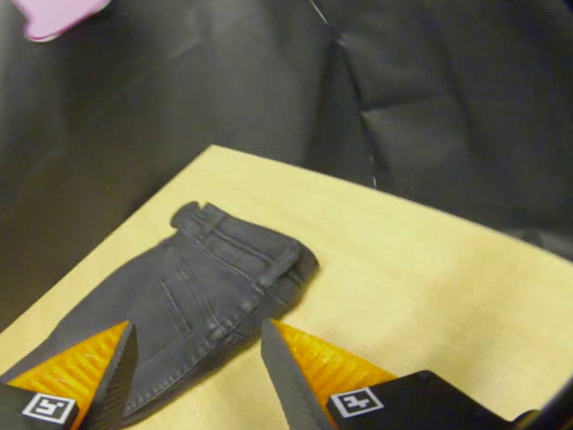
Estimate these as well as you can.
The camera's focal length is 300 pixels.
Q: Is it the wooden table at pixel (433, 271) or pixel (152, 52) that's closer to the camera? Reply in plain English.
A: Of the wooden table at pixel (433, 271) and pixel (152, 52), the one in front from the camera's view is the wooden table at pixel (433, 271).
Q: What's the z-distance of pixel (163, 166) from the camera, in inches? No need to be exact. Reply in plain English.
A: In this image, the depth of pixel (163, 166) is roughly 20 inches.
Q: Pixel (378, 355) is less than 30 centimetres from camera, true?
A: Yep.
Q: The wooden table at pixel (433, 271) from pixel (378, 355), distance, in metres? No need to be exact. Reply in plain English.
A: As the crow flies, the wooden table at pixel (433, 271) to pixel (378, 355) is 0.08 metres.
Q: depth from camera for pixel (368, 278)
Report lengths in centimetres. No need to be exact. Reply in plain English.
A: Looking through the camera, pixel (368, 278) is about 23 centimetres away.
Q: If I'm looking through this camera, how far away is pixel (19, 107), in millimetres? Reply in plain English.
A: Pixel (19, 107) lies at roughly 283 millimetres from the camera.
